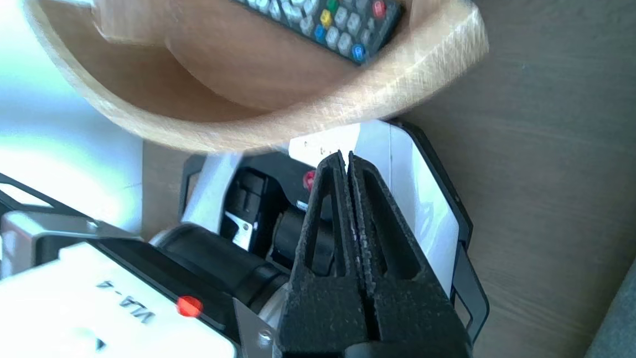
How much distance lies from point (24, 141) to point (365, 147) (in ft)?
2.879

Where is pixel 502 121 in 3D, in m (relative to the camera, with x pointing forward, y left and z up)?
(0.711, -0.368, 0.114)

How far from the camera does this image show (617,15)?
0.593m

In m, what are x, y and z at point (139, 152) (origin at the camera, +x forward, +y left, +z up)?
(1.139, 0.584, 0.085)

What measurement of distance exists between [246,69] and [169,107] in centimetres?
7.7

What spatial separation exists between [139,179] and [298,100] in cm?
106.4

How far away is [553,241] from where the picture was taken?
28.22 inches

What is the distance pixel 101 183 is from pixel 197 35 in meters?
0.947

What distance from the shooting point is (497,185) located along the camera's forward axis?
29.27 inches

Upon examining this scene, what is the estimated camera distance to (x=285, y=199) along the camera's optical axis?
0.711 meters

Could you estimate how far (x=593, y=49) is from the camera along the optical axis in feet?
2.027

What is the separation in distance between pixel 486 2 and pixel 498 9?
0.025 meters

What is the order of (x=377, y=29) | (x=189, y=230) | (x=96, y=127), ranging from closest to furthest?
(x=377, y=29)
(x=189, y=230)
(x=96, y=127)

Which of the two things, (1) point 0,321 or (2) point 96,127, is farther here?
(2) point 96,127

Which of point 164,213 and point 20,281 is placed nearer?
point 20,281

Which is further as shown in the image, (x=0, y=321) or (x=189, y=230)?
(x=189, y=230)

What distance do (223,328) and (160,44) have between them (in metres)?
0.273

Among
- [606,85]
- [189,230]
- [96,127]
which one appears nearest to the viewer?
[189,230]

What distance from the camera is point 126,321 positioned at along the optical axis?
28.6 centimetres

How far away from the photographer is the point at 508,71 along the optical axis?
68.6 cm

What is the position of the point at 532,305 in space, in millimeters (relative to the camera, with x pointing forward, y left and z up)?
(762, -456, -269)

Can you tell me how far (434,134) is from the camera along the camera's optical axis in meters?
0.778

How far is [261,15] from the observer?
29.5 cm
